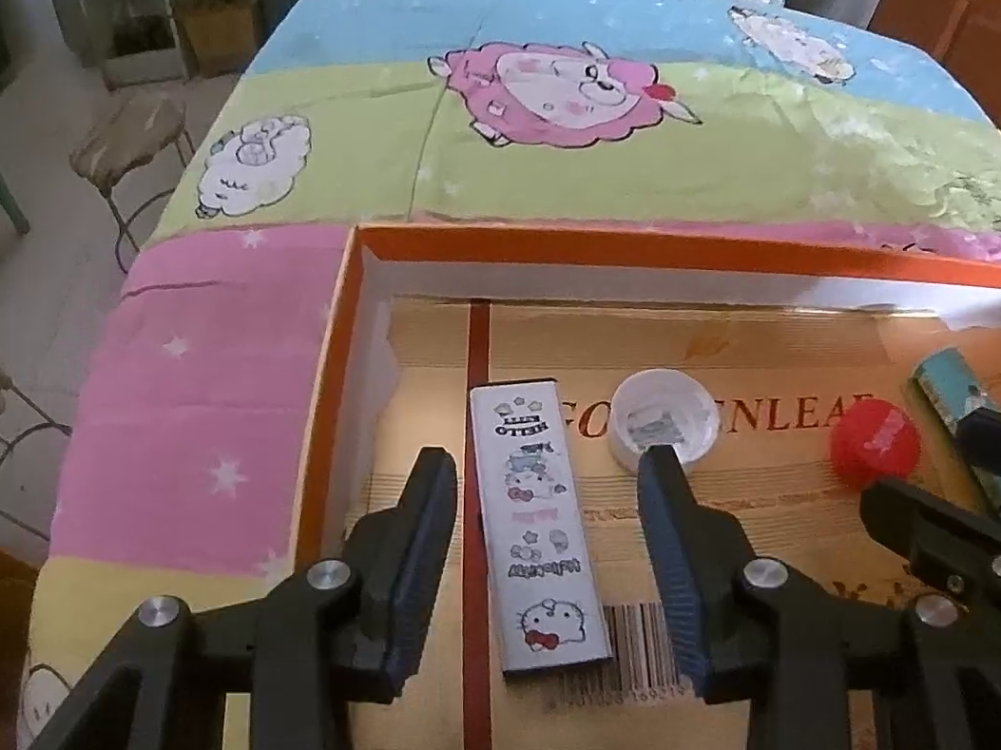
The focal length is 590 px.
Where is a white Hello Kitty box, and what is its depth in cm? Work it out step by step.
Location: (541, 524)
Edges: (484, 533), (581, 517)
Apparent size = sqrt((581 - 484)**2 + (533 - 517)**2) = 98 px
Actual size ~ 2.3 cm
Distance = focal length * actual size / apparent size = 590 * 2.3 / 98 = 13.8 cm
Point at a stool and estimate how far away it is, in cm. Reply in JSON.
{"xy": [129, 143], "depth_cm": 80.4}
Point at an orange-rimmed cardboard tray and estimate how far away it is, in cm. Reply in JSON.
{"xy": [690, 248], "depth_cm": 17.5}
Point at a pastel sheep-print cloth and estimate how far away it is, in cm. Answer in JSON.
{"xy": [577, 104], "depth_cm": 27.3}
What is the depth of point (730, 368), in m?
0.181
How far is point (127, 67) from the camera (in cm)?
133.6
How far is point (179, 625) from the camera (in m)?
0.061
